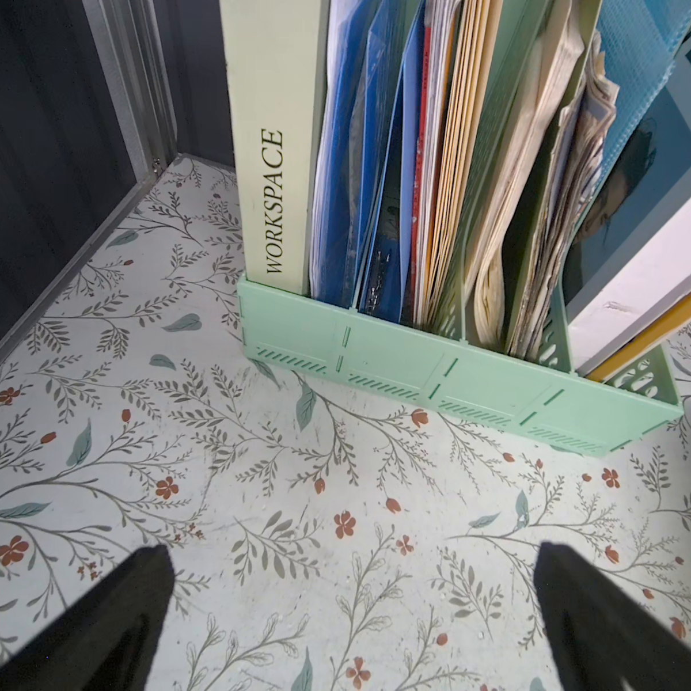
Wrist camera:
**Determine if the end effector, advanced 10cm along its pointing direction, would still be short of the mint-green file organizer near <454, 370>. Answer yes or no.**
yes

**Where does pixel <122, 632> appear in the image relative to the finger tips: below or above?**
below

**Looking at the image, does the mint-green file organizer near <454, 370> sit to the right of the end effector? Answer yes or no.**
yes

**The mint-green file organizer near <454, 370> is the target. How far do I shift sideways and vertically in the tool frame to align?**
right 7.9cm, then down 5.7cm

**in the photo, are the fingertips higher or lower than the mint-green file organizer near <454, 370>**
lower

